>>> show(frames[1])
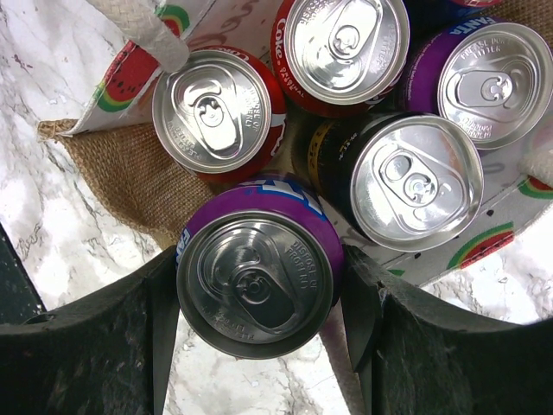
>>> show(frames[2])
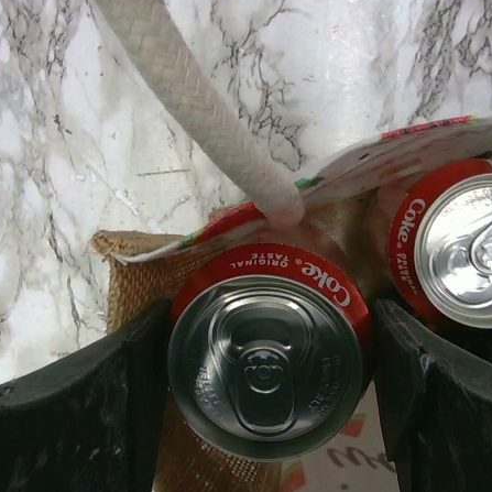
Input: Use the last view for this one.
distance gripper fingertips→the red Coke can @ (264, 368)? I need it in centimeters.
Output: 3.6
